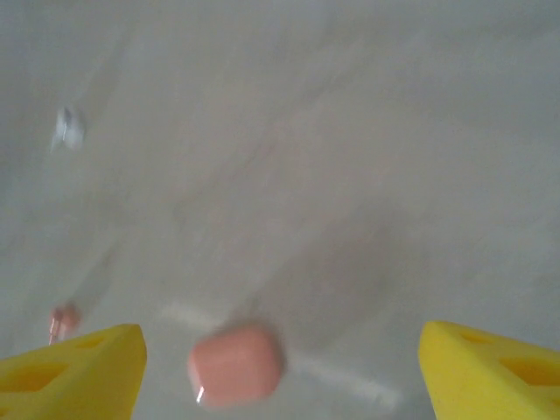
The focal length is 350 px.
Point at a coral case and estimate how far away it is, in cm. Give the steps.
Location: (235, 365)
Endpoints: (189, 378), (282, 355)
Size in pixels = √((282 - 189)² + (378 - 355)²) = 96 px
Physical size ≈ 6.6 cm
Distance from the camera = focal length × physical size / size in pixels = 350 × 6.6 / 96 = 24.1 cm
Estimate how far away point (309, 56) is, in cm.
22.6
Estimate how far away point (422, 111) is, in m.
0.206
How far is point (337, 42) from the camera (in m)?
0.220
